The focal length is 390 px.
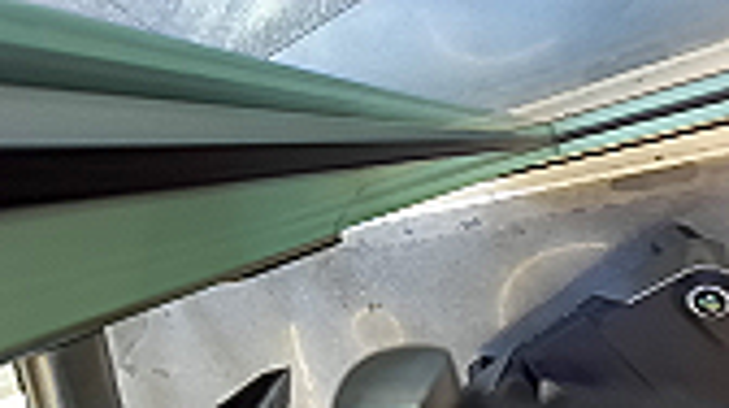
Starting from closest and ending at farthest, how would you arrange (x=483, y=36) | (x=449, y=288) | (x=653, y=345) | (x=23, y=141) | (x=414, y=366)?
(x=23, y=141) < (x=414, y=366) < (x=653, y=345) < (x=483, y=36) < (x=449, y=288)

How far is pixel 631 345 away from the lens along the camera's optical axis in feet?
2.287

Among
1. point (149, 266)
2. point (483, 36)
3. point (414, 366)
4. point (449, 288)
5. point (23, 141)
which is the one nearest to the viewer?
point (23, 141)

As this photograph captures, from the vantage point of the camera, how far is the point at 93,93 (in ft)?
0.449

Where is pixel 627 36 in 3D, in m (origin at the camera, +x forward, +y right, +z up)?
(0.792, 0.534, 0.341)

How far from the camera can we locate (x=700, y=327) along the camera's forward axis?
0.651 meters

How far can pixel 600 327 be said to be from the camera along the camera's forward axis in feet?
2.427

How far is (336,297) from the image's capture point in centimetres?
129.8

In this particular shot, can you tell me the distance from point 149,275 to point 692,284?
0.840 metres

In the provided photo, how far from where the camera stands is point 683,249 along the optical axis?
2.494ft

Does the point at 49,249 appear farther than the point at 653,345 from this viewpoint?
No

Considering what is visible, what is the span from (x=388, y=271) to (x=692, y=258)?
2.362 ft

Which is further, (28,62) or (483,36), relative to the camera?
(483,36)

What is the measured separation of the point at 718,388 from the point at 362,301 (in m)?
0.838

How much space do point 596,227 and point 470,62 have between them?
486 mm

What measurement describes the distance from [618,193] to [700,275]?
241mm

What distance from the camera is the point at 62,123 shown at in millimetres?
117

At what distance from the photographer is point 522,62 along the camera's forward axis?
904 millimetres

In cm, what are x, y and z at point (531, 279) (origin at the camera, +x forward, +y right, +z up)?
(98.4, 42.2, -19.0)

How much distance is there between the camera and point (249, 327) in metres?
1.496

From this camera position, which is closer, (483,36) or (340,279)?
(483,36)

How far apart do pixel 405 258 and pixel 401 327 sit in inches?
8.24

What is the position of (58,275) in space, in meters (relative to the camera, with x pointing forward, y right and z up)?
(0.114, -0.089, -0.021)
